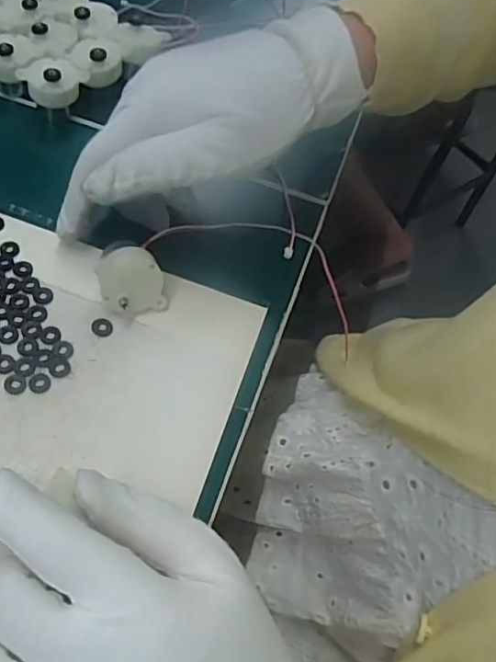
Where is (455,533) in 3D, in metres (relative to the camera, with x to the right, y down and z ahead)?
(0.082, 0.088, 0.239)

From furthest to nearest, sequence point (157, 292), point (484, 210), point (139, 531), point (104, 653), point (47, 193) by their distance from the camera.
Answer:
point (484, 210), point (47, 193), point (157, 292), point (139, 531), point (104, 653)

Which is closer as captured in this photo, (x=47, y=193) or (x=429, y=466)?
(x=429, y=466)

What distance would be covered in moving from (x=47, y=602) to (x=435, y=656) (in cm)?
16.5

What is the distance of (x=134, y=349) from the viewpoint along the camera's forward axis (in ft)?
0.880

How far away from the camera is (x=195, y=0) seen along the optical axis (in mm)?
454

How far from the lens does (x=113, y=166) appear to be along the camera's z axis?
245 millimetres

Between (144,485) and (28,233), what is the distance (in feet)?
0.530

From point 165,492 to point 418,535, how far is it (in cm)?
11.9

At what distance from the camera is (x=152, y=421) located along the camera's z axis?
24.9 centimetres

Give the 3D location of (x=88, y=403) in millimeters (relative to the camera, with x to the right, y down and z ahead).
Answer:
(-79, 36, 243)

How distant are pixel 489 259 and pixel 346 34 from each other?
1440mm

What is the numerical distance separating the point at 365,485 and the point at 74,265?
0.193m

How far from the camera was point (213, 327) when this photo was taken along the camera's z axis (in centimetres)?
29.0

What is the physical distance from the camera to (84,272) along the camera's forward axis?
287 millimetres

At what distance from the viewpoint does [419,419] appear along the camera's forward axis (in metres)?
0.260

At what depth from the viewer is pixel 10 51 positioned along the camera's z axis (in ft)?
1.102

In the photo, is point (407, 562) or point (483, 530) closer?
point (483, 530)

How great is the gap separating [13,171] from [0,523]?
0.762 ft

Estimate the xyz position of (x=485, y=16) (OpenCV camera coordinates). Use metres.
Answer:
(0.112, -0.156, 0.333)

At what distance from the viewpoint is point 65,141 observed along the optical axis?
1.134 feet

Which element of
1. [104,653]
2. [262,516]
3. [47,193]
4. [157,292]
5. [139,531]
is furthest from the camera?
[262,516]

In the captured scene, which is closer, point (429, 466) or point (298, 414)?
point (429, 466)
